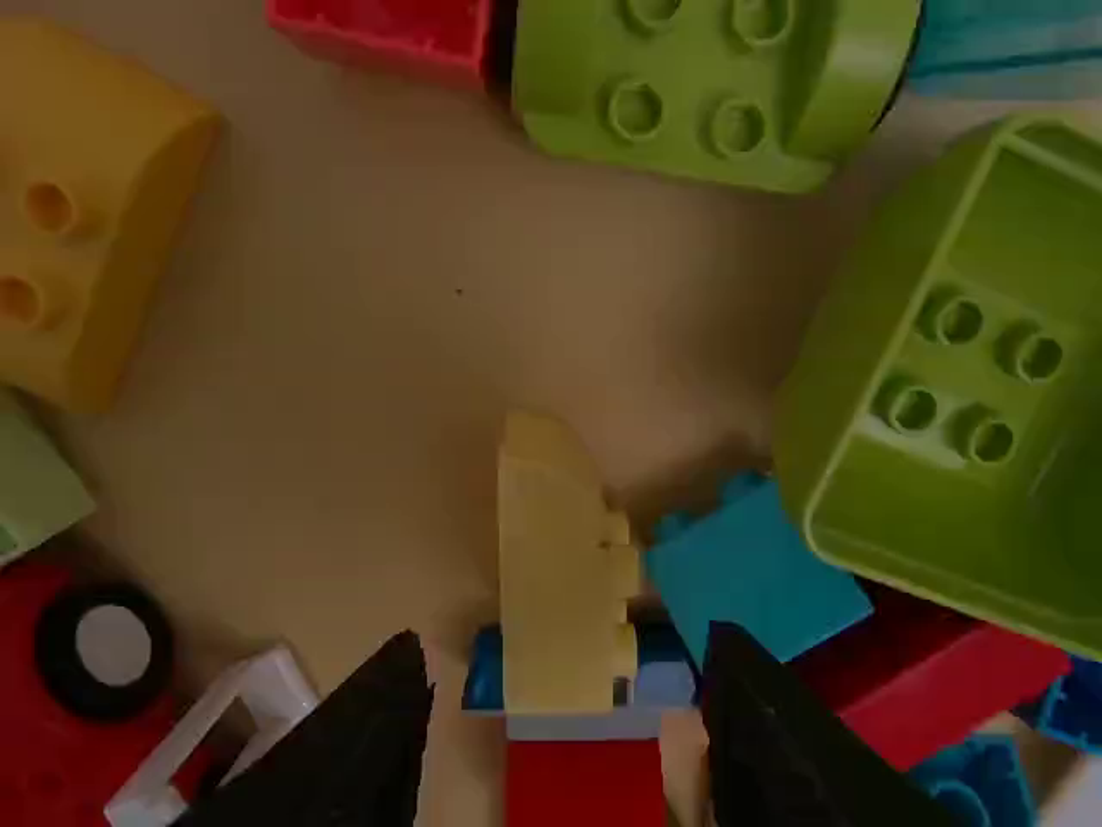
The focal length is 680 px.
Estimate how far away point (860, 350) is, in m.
0.098
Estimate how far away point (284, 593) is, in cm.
14.9
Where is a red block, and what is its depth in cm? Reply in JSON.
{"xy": [563, 783], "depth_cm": 13.9}
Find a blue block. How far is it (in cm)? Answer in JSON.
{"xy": [741, 567], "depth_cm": 12.8}
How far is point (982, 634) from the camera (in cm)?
11.9
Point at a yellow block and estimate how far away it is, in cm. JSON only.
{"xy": [105, 145], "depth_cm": 11.0}
